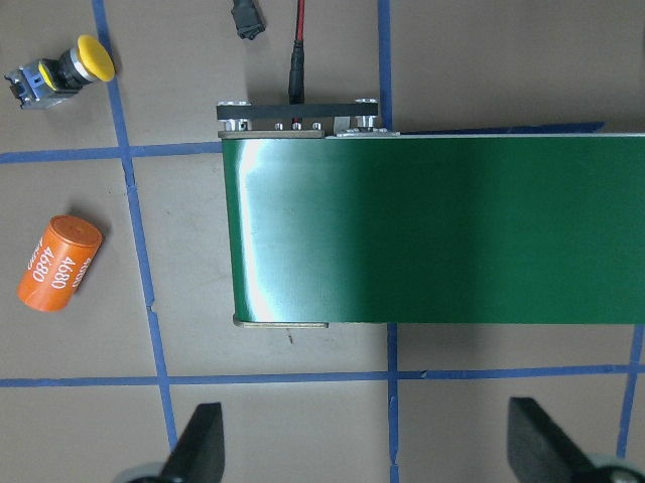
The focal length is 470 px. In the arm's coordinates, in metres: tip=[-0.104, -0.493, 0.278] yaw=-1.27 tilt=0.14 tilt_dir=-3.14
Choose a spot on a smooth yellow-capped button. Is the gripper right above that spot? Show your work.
Smooth yellow-capped button: pixel (95, 59)
Where the gripper would land: (353, 250)
Gap right in the image: about -0.209 m
Gap up in the image: about 0.154 m
Image right, in the arm's axes = (cos(yaw), sin(yaw)) = (cos(-1.27), sin(-1.27)) = (0.296, -0.955)
Image up, in the arm's axes = (-sin(yaw), cos(yaw)) = (0.955, 0.296)
Move = gap right * image right + gap up * image up = -0.209 * (0.296, -0.955) + 0.154 * (0.955, 0.296) = (0.085, 0.245) m
Goal = tip + move = (-0.104, -0.493) + (0.085, 0.245) = (-0.019, -0.248) m
Length of the move = sqrt(0.085^2 + 0.245^2) = 0.259 m
Lined up (within 0.02 m)? 0.259 >= 0.02, so no
